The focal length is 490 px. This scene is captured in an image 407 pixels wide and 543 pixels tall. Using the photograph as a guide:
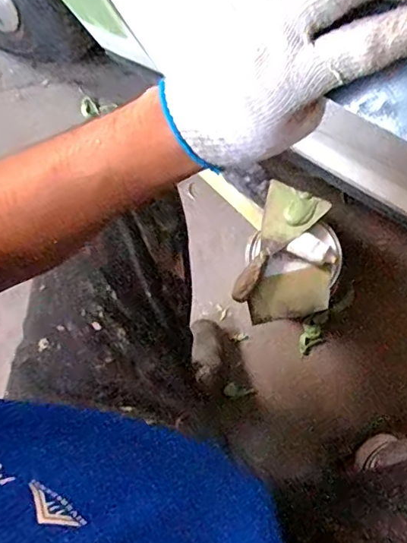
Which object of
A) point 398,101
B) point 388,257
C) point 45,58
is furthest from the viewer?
point 45,58

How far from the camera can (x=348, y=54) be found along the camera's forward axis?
220mm

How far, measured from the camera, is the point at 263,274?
73.7 cm

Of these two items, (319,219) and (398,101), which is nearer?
(398,101)

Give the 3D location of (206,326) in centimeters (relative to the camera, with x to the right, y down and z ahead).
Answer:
(1.0, 9.8, 86.8)

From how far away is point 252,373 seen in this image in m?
0.857

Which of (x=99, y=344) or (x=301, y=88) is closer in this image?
(x=301, y=88)

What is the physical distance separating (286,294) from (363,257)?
0.652ft

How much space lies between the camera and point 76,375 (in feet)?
1.727

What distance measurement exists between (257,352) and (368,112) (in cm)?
64.4

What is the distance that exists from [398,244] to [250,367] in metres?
0.336

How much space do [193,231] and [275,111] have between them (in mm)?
651

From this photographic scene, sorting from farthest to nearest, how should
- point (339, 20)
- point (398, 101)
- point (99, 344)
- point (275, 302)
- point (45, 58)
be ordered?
point (45, 58), point (275, 302), point (99, 344), point (398, 101), point (339, 20)

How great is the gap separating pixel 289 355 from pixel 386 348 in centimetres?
17.3

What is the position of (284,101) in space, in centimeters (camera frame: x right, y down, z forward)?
(4.1, -8.3, 24.3)

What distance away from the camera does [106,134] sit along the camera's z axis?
0.309m

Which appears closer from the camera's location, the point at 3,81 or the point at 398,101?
the point at 398,101

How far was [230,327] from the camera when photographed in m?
0.872

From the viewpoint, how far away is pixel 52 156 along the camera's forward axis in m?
0.328

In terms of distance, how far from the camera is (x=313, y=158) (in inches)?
25.86

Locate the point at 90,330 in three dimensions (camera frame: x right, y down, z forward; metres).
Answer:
(-0.110, 0.062, 0.527)

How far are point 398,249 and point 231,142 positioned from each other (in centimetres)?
62.7

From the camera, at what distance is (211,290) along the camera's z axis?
0.892 meters
